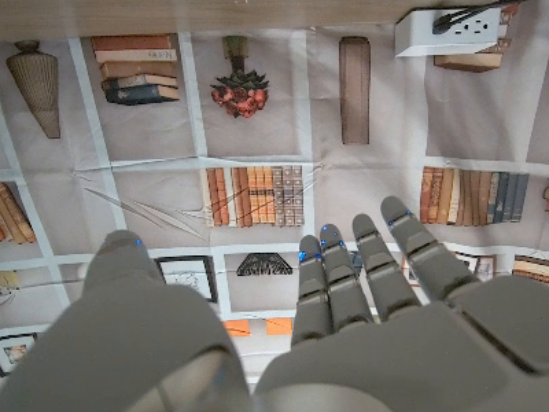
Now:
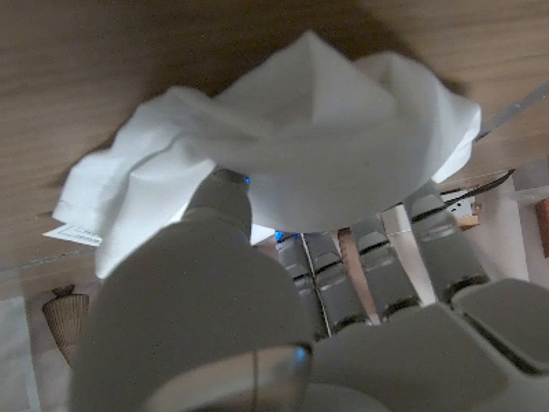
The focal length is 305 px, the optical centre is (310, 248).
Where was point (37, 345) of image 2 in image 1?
[8, 104]
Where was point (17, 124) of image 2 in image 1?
out of view
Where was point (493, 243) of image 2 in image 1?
[507, 94]
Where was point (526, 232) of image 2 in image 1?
[548, 85]
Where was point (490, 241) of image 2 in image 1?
[505, 90]
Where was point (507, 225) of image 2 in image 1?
[529, 73]
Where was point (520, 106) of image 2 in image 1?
out of view
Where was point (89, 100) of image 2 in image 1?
out of view
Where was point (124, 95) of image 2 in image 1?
out of view
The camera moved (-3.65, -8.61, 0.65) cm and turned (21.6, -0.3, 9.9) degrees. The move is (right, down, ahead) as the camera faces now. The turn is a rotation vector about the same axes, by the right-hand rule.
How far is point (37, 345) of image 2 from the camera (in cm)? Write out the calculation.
Same point in image 1: (8, 104)
Lens distortion: small, but non-square pixels can throw off triangulation
Estimated depth ≈ 52.9 cm
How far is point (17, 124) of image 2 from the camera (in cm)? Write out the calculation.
Same point in image 1: out of view, so can't triangulate
Estimated depth ≈ 8.9 cm
